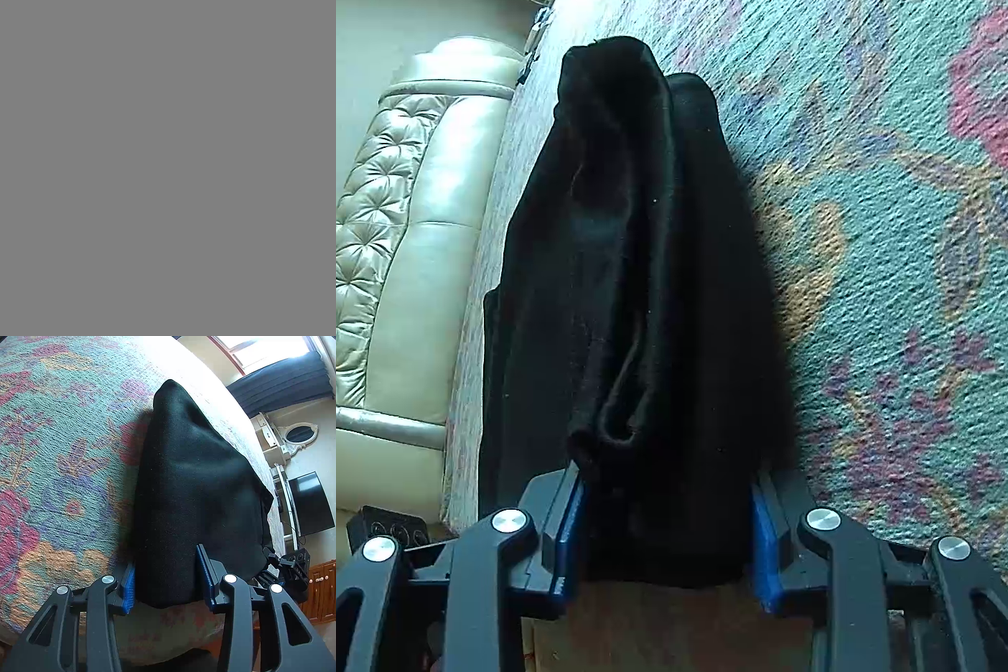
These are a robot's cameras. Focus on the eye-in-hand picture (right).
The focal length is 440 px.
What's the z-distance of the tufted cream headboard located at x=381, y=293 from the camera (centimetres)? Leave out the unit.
115.7
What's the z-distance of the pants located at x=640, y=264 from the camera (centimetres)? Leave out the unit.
11.8
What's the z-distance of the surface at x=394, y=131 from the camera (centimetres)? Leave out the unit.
133.6
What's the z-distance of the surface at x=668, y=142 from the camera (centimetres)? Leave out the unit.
12.3
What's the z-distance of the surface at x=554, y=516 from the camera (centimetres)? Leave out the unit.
8.8
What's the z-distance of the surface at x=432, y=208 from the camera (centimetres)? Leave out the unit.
127.0
